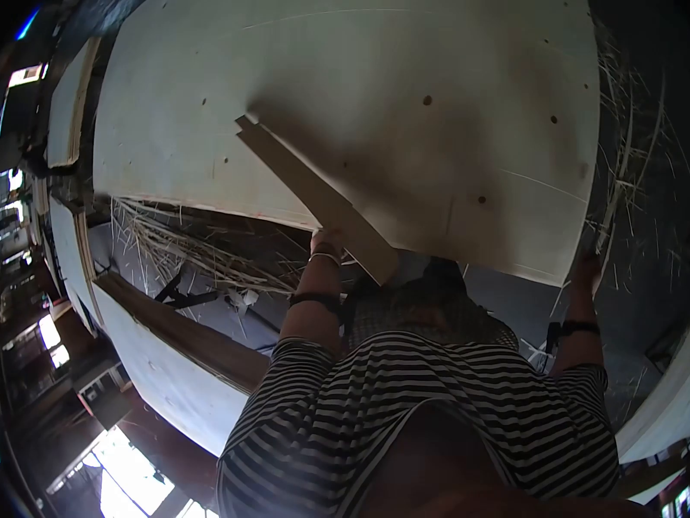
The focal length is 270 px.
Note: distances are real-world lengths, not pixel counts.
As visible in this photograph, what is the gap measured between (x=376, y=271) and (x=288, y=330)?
26.9cm

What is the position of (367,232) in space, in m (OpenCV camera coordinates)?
(0.052, -0.063, 0.618)

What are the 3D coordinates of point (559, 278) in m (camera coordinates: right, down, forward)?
(0.556, 0.046, 0.524)

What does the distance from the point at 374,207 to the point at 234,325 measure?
1.576m

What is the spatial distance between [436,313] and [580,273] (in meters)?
0.362

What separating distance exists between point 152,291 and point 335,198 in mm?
2416

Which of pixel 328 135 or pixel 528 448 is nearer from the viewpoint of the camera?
pixel 528 448

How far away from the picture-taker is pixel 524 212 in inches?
20.43

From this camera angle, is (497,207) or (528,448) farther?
(497,207)

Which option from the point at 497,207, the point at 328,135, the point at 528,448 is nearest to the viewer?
the point at 528,448

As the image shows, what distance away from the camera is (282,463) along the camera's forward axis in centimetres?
14.6

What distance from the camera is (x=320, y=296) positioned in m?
0.465

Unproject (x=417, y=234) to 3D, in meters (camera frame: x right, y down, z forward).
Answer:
(0.167, -0.056, 0.599)

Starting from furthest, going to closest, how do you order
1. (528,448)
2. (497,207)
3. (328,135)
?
(328,135) → (497,207) → (528,448)

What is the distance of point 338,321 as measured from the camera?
47.0 centimetres

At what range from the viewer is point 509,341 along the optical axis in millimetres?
598

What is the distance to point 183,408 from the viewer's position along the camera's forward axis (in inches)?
46.49

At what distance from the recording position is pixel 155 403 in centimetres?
147.7

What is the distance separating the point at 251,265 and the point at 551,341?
1486 millimetres

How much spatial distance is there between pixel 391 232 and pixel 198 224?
1406 mm

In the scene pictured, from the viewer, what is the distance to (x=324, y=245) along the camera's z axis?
1.760 feet

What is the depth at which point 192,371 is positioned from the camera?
0.965m
